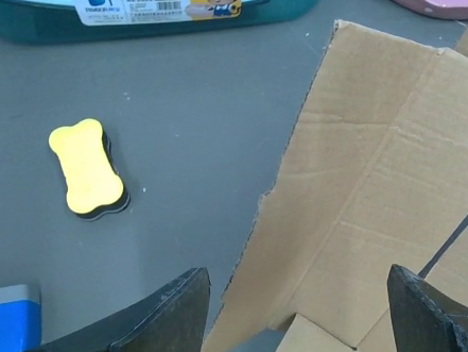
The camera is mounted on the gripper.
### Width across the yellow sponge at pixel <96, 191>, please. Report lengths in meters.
0.032 m

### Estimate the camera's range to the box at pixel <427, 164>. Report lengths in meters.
0.187 m

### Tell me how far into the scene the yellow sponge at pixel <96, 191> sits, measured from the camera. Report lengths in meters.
0.285 m

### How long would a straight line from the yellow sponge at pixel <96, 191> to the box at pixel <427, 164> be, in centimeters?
22.0 cm

